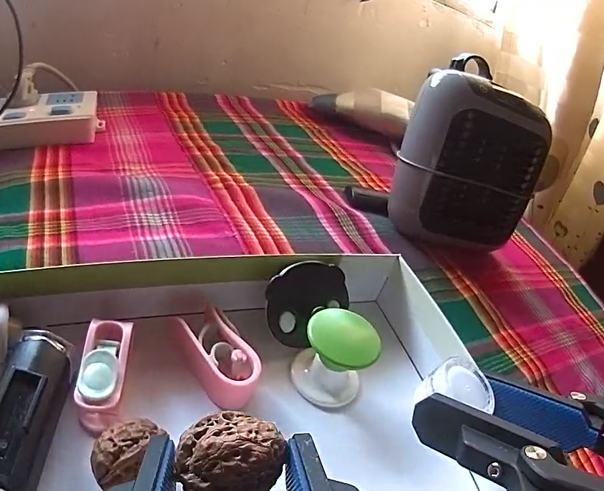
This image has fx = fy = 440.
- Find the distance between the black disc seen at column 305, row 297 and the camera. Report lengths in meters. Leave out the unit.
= 0.207
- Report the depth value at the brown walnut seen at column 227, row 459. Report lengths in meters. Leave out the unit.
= 0.097
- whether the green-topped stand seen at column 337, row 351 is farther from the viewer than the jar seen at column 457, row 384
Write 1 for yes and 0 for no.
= 1
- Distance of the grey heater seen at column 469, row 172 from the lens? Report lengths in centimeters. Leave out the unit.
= 29.6
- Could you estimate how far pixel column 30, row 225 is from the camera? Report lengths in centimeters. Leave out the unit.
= 23.2
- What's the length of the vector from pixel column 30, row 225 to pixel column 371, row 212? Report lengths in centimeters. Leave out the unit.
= 24.9
